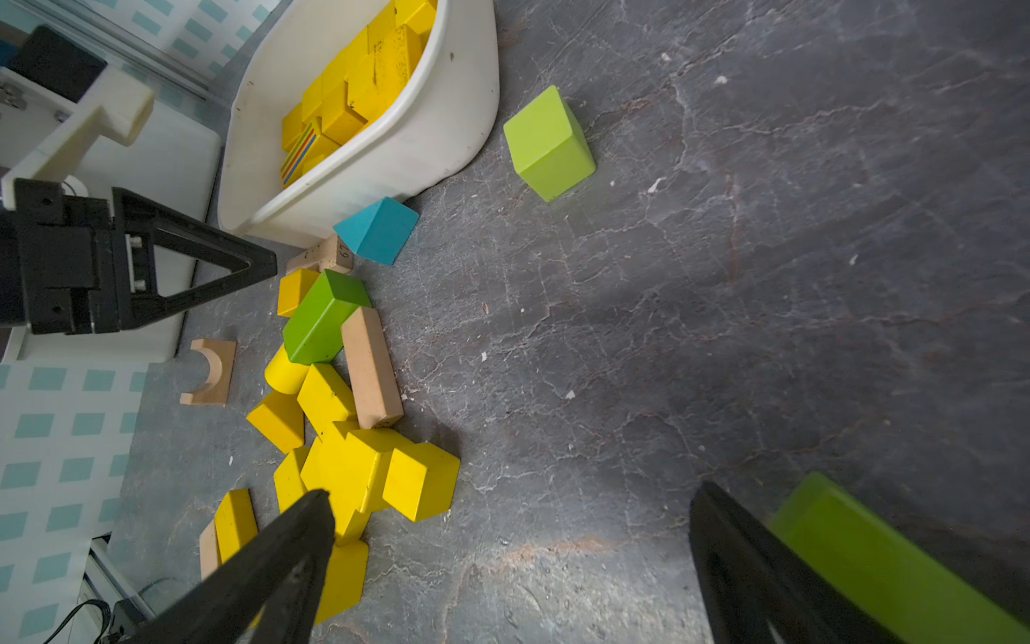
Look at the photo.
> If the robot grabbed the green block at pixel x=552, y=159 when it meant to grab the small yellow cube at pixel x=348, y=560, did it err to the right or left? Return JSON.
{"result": "right"}
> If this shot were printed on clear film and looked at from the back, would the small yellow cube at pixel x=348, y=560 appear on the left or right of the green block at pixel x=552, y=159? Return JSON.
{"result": "right"}
